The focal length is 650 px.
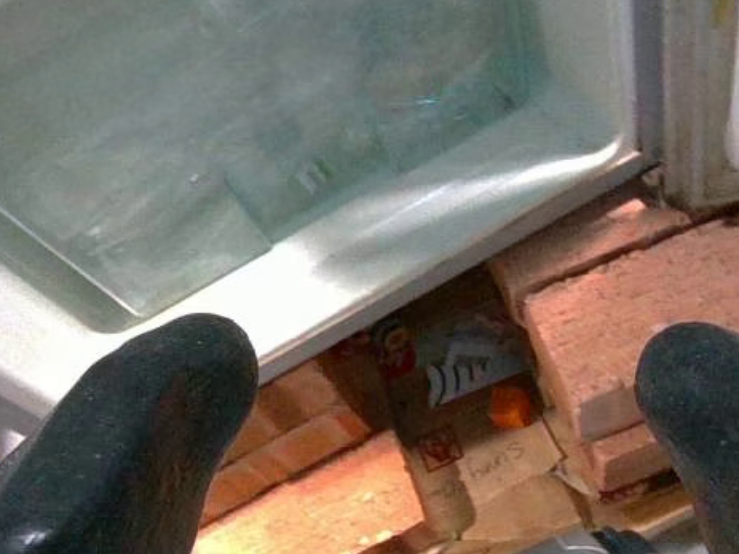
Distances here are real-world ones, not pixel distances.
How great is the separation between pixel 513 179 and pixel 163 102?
0.231 meters

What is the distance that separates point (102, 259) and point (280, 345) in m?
0.135

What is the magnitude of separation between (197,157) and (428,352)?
334 mm

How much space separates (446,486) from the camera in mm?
590

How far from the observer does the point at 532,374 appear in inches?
23.42

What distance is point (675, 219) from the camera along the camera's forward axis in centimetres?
44.1

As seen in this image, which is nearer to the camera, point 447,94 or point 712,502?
point 712,502

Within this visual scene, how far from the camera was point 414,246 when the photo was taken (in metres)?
0.451

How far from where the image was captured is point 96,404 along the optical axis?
6.9cm

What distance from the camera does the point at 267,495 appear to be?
0.574 m

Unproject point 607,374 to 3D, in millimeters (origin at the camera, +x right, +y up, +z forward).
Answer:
(150, -61, 401)

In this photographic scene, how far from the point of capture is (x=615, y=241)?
1.478 ft

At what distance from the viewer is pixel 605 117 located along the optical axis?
43.2 cm

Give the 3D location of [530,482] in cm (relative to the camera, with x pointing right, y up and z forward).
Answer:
(14.2, -18.1, 56.1)

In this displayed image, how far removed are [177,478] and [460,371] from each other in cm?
58.4

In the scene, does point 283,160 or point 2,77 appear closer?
point 2,77

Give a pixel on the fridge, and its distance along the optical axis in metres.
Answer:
(292,272), 0.474 metres

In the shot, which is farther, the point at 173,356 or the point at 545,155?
the point at 545,155
